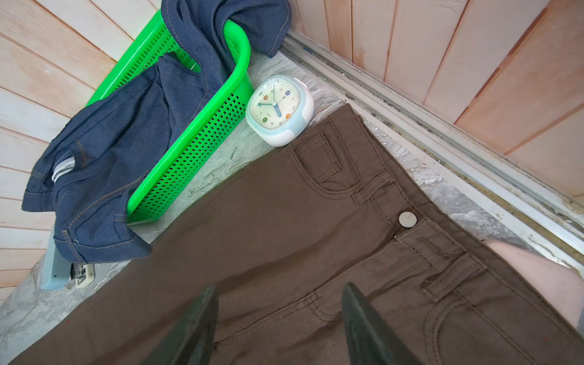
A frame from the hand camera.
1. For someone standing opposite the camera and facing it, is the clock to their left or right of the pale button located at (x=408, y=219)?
right
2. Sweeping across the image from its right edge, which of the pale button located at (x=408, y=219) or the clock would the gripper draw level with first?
the pale button
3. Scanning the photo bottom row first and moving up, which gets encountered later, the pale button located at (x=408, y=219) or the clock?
the clock
